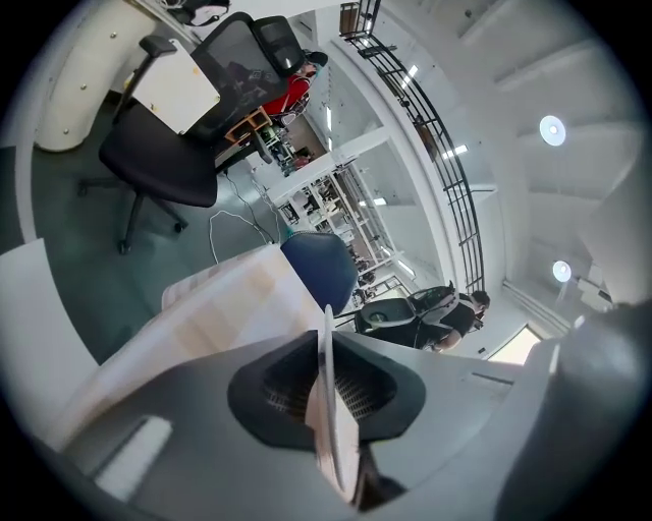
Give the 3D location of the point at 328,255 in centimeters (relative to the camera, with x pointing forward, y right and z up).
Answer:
(68.2, 1.2, 0.6)

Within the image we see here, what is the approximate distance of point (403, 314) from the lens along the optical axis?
1.126 meters

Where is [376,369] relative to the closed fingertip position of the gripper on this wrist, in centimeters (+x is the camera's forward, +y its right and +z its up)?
(-5.1, 1.5, 0.2)

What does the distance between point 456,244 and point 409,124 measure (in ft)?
7.819

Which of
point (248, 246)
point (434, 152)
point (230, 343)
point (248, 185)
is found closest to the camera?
point (230, 343)

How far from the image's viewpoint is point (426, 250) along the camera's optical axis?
316.5 centimetres

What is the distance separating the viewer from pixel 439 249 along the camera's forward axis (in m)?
2.610

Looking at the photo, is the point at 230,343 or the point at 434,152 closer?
the point at 230,343

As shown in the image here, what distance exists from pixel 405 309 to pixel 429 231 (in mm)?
2142

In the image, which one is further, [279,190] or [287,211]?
[287,211]

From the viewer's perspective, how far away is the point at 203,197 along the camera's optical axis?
0.482 metres

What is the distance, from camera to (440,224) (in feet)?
8.036

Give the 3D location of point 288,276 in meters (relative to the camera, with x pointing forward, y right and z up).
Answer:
(0.182, -0.045, -0.023)

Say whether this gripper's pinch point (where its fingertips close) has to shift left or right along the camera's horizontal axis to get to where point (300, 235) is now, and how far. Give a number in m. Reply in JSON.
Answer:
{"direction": "left", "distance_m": 0.119}

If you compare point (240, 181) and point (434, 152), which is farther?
point (434, 152)

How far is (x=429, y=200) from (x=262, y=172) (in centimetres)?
299.6

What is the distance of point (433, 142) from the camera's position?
2.199 meters

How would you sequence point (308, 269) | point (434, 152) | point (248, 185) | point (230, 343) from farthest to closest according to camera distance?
point (434, 152) → point (248, 185) → point (308, 269) → point (230, 343)

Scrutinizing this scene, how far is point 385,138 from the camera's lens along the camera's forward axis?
6.621 feet

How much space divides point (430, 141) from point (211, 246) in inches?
147.13

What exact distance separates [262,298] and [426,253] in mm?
3959

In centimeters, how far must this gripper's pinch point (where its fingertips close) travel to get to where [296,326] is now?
5.0

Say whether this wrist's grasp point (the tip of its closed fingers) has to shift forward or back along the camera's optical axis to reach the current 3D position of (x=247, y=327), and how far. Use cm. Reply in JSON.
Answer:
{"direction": "back", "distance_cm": 2.0}

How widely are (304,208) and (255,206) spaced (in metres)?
1.078

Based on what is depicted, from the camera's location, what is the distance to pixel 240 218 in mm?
1416

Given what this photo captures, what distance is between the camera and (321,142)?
4168 mm

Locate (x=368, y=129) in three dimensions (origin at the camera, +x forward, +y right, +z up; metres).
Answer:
(2.512, 0.850, 2.569)
